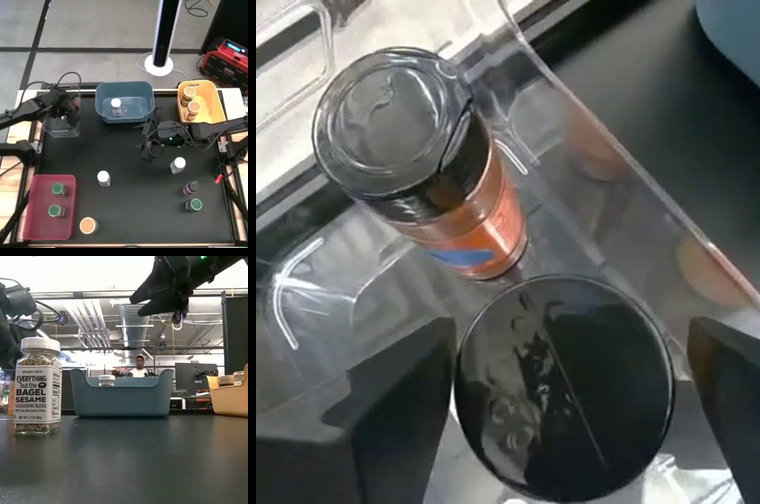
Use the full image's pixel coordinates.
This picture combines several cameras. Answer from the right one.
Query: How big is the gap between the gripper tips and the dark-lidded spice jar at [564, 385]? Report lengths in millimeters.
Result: 19
